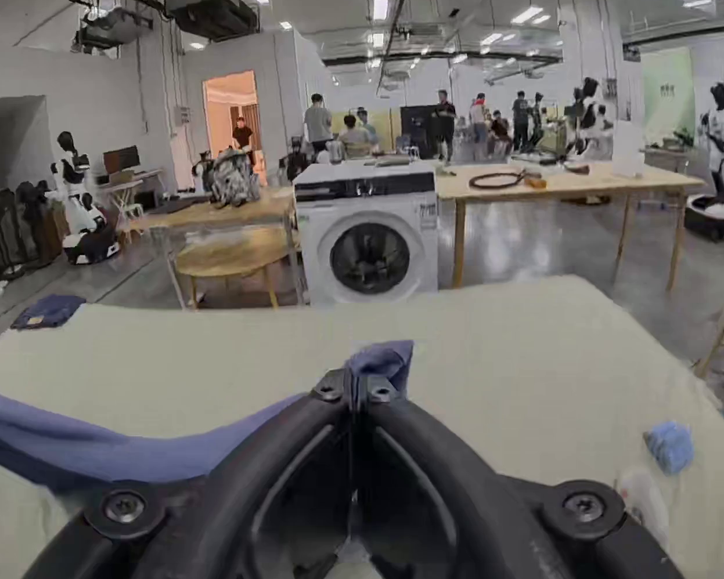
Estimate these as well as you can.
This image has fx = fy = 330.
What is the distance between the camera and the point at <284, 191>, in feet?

5 ft

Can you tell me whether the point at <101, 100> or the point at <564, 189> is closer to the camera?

The point at <564, 189>

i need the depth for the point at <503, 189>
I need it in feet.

4 ft

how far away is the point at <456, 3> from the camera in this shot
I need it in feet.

20 ft

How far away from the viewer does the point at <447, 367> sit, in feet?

2 ft

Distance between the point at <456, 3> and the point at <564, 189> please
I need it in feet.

29 ft

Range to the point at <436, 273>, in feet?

5 ft

